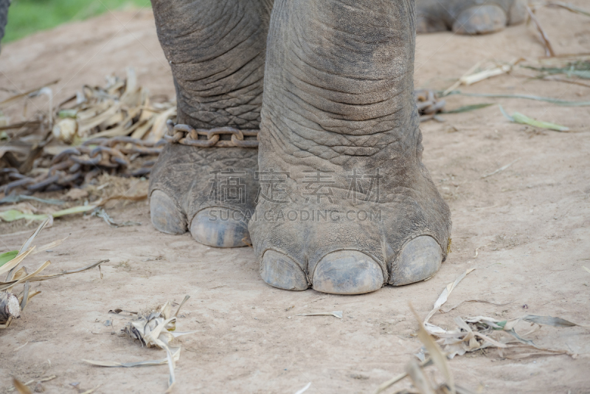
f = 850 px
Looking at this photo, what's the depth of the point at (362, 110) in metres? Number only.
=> 1.31
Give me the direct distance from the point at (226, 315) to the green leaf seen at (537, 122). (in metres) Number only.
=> 0.95
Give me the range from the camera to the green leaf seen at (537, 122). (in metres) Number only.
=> 1.88
